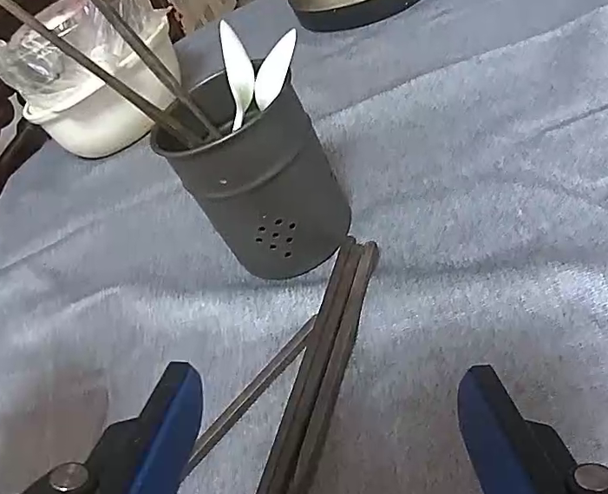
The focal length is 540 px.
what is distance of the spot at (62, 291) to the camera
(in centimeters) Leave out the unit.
39.1
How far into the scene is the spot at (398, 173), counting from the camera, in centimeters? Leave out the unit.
33.1
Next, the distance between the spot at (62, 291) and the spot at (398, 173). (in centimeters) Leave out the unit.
27.1
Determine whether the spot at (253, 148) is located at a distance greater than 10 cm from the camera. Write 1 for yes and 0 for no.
1
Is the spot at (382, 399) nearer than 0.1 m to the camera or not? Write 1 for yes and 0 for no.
0
